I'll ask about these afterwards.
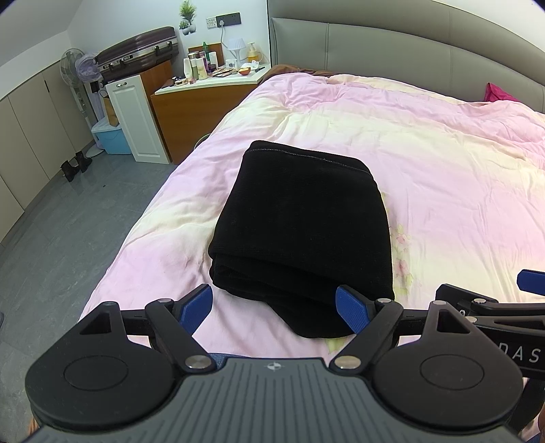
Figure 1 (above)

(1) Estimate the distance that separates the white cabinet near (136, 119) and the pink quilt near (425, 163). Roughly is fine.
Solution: 1.70 metres
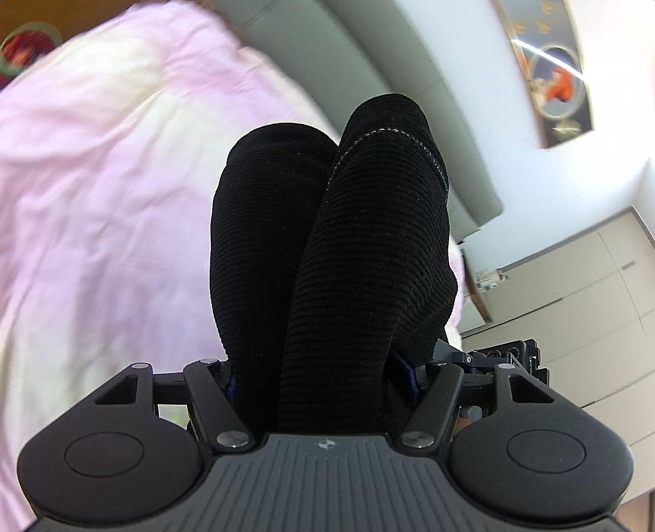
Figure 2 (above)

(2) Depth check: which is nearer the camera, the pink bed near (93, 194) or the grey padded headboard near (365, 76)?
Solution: the pink bed
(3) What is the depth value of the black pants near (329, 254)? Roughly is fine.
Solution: 0.10 metres
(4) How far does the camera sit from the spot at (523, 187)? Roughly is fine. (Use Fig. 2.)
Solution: 1.55 metres
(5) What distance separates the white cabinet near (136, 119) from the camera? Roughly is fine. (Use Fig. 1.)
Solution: 1.45 metres
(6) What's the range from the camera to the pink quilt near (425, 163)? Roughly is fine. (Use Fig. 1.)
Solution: 0.54 metres
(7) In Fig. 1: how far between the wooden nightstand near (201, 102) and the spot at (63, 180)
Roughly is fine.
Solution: 1.78 metres
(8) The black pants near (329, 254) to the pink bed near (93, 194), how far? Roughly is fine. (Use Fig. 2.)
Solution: 0.30 metres
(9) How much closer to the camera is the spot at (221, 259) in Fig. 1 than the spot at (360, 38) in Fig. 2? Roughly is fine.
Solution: 0.58 metres
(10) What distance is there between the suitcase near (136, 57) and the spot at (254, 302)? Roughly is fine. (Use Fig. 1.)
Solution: 1.60 metres
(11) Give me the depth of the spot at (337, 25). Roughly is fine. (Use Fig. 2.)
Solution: 0.83 metres
